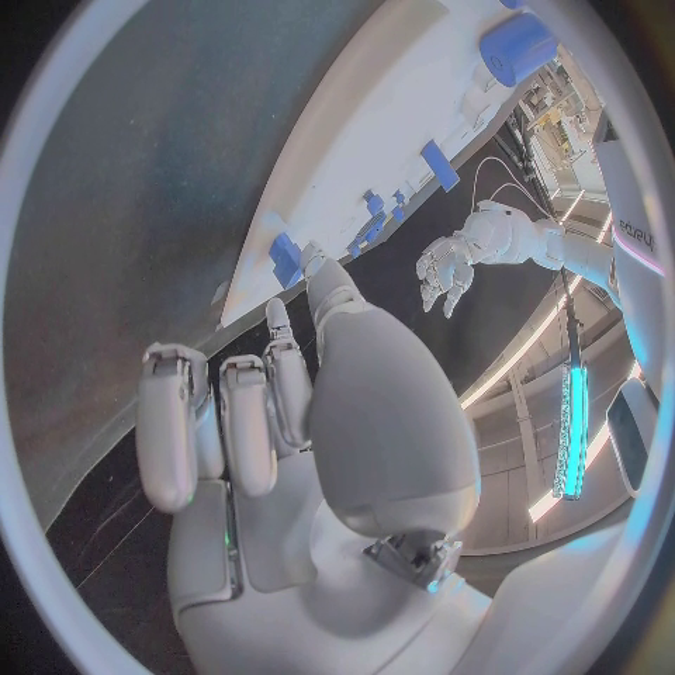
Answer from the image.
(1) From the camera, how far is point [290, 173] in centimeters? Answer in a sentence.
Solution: The distance from the camera to point [290, 173] comes out to 6.8 centimeters.
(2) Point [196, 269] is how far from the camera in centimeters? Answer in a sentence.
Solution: The estimated depth of point [196, 269] from the camera is 7.7 centimeters.
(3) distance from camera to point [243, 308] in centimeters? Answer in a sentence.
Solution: From where the picture was taken, point [243, 308] is about 17.9 centimeters away.
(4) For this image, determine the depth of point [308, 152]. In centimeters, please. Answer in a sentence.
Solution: The picture puts point [308, 152] at a depth of 6.2 centimeters.
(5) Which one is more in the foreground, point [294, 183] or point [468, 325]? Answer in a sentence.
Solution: The nearer to the camera, of point [294, 183] and point [468, 325], is point [294, 183].
